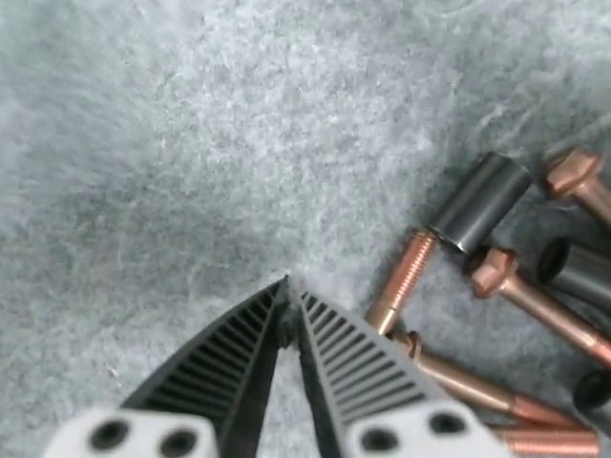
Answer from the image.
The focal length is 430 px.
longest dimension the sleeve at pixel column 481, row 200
34 mm

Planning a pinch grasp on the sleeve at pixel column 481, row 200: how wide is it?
17 mm

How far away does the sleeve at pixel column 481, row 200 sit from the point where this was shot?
141 mm

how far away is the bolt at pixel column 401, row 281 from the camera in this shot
149 mm

